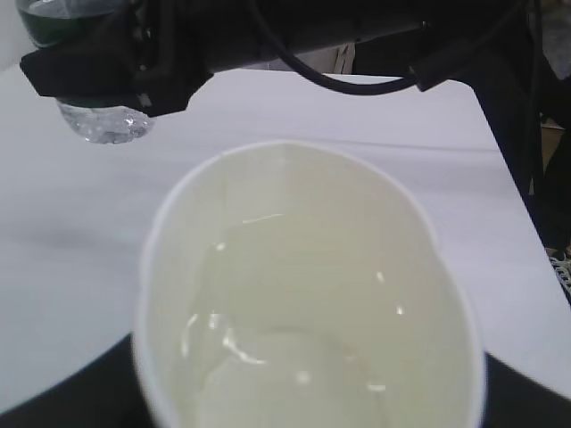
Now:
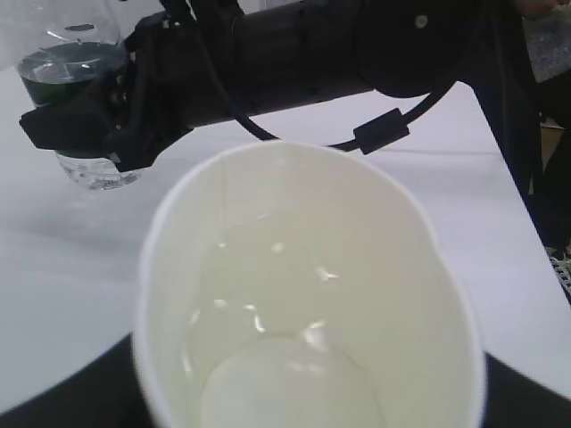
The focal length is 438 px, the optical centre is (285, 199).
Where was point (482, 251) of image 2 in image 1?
[481, 252]
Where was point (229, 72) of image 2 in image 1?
moved
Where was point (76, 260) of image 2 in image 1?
[78, 263]
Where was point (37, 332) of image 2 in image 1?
[41, 334]
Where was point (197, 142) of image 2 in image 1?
[198, 143]
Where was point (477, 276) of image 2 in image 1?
[477, 277]
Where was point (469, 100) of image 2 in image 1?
[470, 98]
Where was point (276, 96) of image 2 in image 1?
moved
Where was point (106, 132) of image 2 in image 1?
moved
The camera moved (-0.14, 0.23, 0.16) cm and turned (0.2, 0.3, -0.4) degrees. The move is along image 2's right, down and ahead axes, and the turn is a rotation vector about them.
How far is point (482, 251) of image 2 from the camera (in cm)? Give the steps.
Same point in image 1: (481, 252)
Lens distortion: small
Corrected for the turn = (481, 252) rotated by (-0.2, -0.3, 0.4) degrees = (478, 255)
Disparity in x = 478 − 482 = -4 px, too small to triangulate
Depth ≈ 28.5 cm
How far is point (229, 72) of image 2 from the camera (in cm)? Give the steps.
Same point in image 1: it moved, so can't triangulate
Depth ≈ 21.9 cm
